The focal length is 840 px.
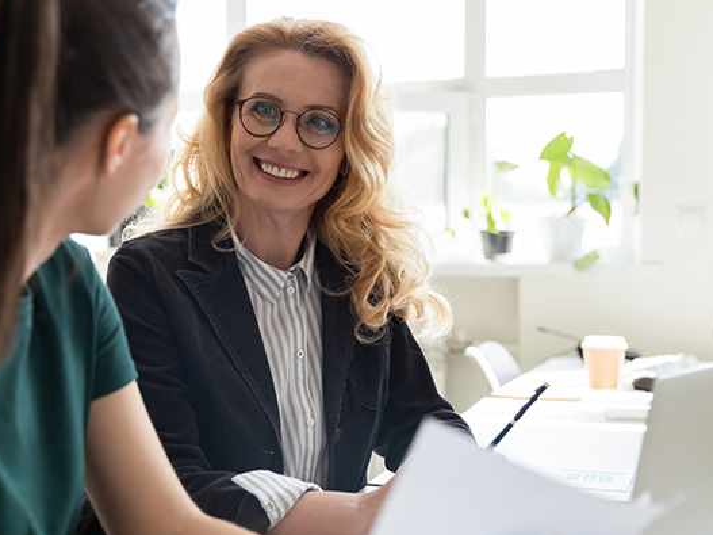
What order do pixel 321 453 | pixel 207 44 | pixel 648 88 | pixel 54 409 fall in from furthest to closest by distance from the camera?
pixel 207 44 → pixel 648 88 → pixel 321 453 → pixel 54 409

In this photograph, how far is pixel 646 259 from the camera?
332 centimetres

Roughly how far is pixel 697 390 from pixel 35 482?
24.3 inches

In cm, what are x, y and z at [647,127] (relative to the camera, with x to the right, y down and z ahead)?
(109, -52, 330)

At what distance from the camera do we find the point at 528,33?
12.1 feet

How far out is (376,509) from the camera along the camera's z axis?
42.9 inches

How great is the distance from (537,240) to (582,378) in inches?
46.8

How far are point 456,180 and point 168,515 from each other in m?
2.98

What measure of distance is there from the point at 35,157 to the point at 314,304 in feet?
3.13

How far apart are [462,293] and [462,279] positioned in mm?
59

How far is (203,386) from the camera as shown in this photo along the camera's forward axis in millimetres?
1326

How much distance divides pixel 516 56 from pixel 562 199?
65 centimetres

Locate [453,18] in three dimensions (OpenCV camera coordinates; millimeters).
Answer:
(421, -1087, 3764)

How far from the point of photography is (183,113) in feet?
13.4

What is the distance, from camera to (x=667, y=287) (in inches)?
130

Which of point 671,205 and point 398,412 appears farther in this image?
point 671,205

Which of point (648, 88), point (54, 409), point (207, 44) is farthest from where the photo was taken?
point (207, 44)

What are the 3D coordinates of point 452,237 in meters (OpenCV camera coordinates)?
(0.41, -0.13, 3.68)

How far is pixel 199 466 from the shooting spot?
120 centimetres

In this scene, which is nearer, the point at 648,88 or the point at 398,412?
the point at 398,412

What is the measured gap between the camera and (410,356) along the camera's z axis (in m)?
1.55

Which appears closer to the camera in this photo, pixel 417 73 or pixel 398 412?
pixel 398 412

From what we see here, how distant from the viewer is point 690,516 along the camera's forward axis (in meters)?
0.90
